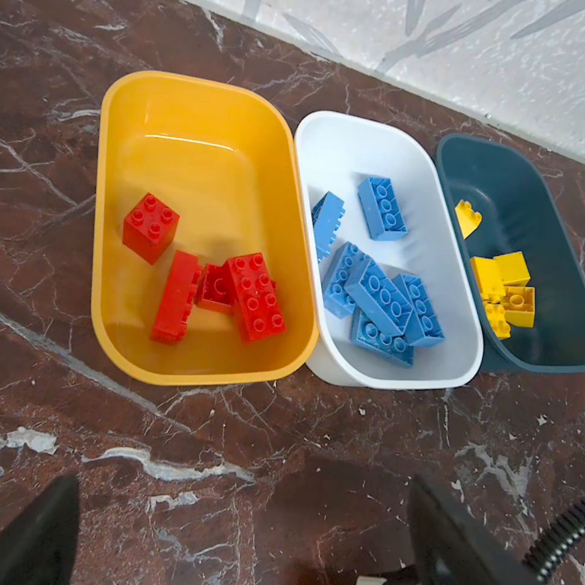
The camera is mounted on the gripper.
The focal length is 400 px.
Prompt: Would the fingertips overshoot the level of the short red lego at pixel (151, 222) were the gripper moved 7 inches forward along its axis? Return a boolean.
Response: False

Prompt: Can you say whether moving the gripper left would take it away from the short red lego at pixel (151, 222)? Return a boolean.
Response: False

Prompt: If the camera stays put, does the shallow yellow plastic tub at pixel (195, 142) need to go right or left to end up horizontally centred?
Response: right

